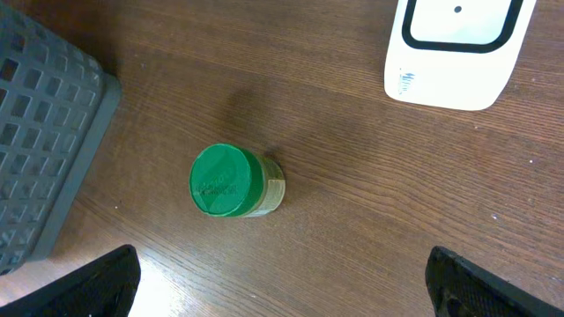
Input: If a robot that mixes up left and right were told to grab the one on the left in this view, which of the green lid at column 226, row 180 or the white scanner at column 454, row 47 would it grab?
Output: the white scanner
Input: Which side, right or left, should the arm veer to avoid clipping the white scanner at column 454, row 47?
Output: left
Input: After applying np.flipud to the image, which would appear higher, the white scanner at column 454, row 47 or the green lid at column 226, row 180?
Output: the green lid
